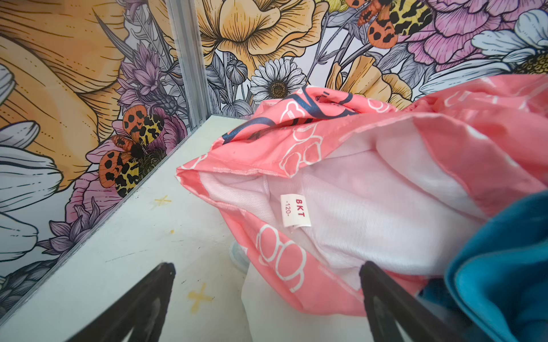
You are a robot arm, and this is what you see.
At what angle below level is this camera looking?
41 degrees.
